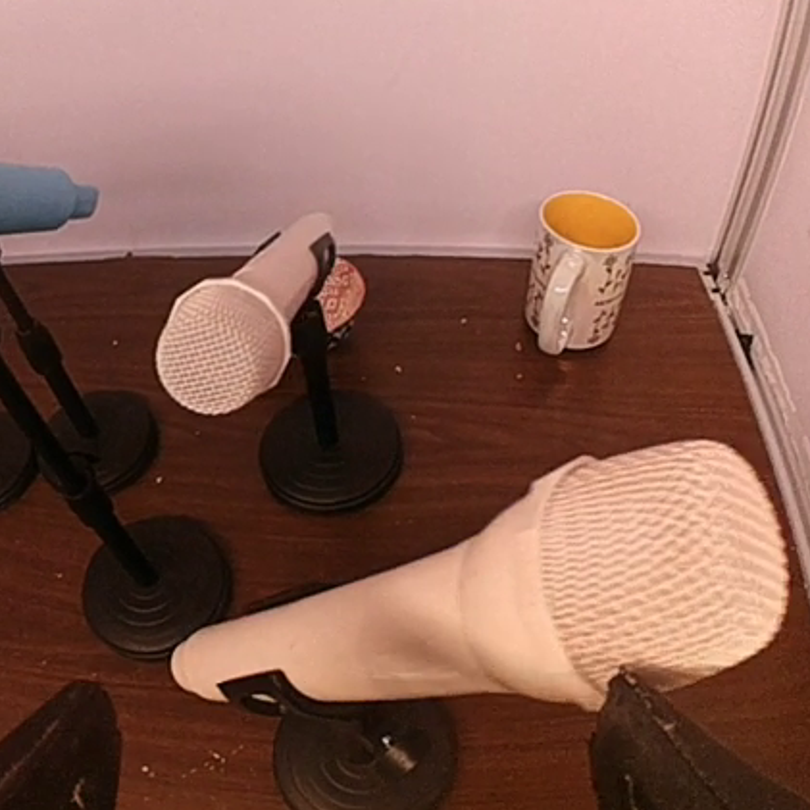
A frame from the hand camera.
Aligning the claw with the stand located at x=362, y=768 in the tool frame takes 0.01m to the right and 0.27m down.
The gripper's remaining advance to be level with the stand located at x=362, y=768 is 0.16m.
